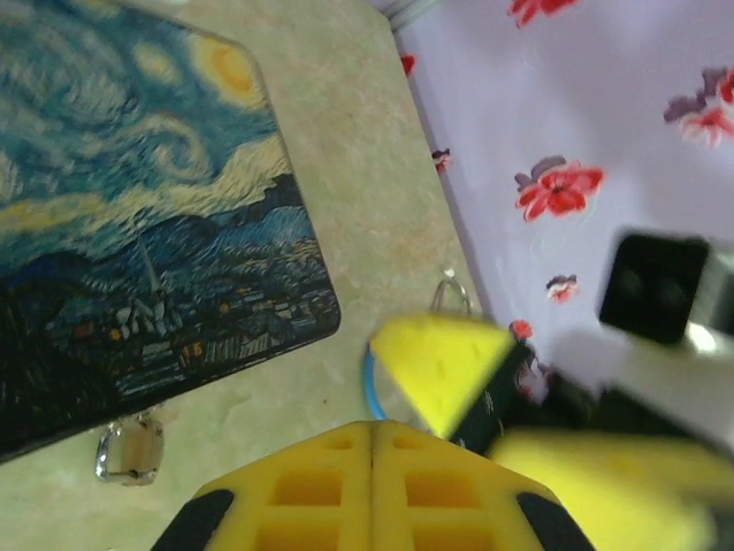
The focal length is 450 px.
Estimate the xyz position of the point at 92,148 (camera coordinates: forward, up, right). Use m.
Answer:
(0.173, 0.049, -0.106)

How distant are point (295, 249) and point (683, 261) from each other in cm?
17.4

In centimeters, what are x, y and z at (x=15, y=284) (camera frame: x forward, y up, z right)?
(14.0, -0.3, -11.0)

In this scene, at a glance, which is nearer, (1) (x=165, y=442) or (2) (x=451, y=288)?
(1) (x=165, y=442)

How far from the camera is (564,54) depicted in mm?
614

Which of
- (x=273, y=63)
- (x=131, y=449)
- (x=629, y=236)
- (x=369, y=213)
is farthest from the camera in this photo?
(x=369, y=213)

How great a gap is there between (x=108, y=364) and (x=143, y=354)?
1.2 centimetres

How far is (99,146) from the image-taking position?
175mm

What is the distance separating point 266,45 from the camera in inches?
16.87

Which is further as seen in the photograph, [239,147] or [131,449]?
[239,147]

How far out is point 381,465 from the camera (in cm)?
7.1

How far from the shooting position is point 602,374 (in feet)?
2.03

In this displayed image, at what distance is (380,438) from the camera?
3.14 inches

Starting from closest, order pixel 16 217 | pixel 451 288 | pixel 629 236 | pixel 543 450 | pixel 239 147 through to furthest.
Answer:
pixel 543 450, pixel 16 217, pixel 629 236, pixel 239 147, pixel 451 288

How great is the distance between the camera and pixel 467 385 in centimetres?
19.5

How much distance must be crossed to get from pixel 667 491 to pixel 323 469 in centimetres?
7.3

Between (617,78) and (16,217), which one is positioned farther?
(617,78)

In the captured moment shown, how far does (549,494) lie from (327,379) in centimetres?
30.2

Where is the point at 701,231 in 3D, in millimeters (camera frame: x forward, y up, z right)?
(545, 53, 407)

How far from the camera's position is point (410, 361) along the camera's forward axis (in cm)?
18.4

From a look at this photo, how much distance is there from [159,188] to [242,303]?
61mm

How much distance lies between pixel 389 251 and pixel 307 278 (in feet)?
0.82

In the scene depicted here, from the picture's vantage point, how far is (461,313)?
57.4 centimetres
